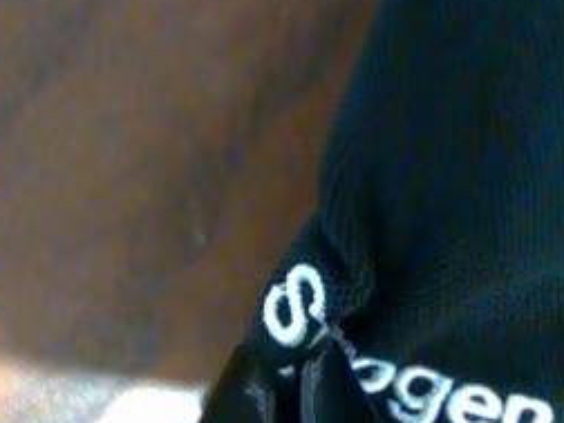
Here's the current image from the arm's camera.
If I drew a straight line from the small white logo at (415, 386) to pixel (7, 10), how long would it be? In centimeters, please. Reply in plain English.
As the crow flies, the small white logo at (415, 386) to pixel (7, 10) is 7.7 cm.
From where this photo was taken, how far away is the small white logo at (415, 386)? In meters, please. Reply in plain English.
The range from the camera to the small white logo at (415, 386) is 0.106 m.
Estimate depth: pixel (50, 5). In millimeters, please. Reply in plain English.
The camera is separated from pixel (50, 5) by 94 mm.
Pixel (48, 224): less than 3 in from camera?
no
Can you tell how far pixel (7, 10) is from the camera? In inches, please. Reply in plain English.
The camera is separated from pixel (7, 10) by 3.7 in.
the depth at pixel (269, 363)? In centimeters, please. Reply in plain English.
Relative to the camera, pixel (269, 363) sits at a depth of 9.2 cm.
